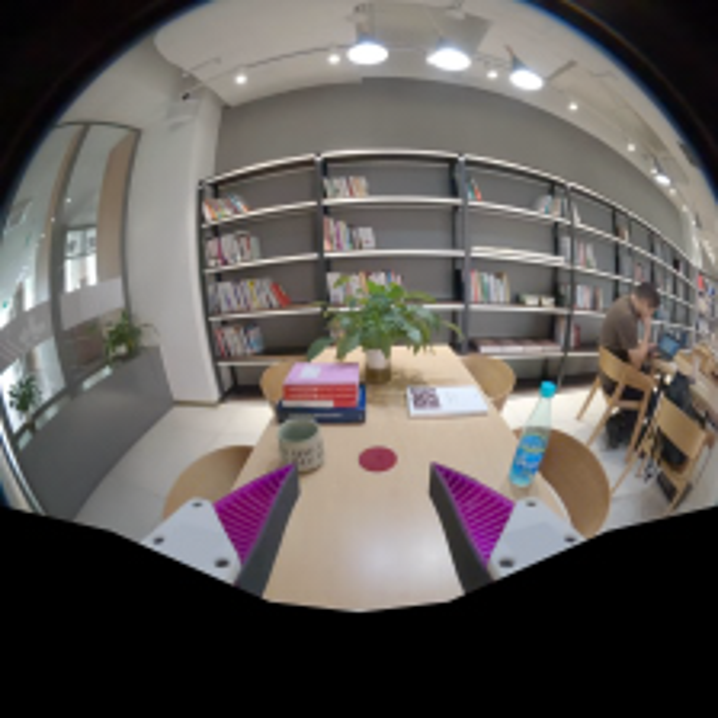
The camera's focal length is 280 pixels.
What's the distance to the surface at (315, 290) from the camera position (mm)? Leave out the unit. 2365
Please report the distance between the lens and the surface at (568, 469). In mm, please. Leave out the unit. 581
which is deeper the surface at (411, 389) or the surface at (200, 242) surface at (200, 242)
What depth does the camera see the surface at (261, 395) at (mm)? Leave out the unit. 2529
Give me the depth of the surface at (203, 492). In mm, please. Leave out the unit. 579
Quick sanity check: the surface at (190, 479) more than 900 mm out from the camera? Yes or no? No
If you measured straight from the surface at (568, 469) to the surface at (200, 242) with a ruler, what would you get (mm)? Leave out the unit. 2726
From the surface at (315, 290), how far is the surface at (203, 492) (mm)? Leave out the unit. 2017
